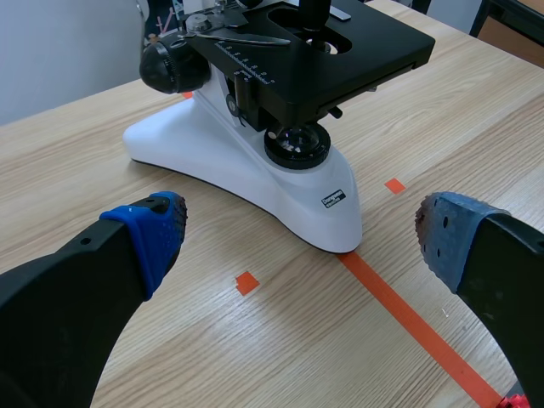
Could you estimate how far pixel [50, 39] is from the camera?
It's roughly 1085 mm from the lens.

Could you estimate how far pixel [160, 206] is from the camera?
It's roughly 108 mm from the lens.

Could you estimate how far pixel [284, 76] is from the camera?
It's roughly 213 mm from the lens.

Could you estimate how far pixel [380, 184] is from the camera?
It's roughly 406 mm from the lens.

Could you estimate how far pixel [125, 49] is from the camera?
It's roughly 1315 mm from the lens.

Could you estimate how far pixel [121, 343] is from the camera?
It's roughly 285 mm from the lens.

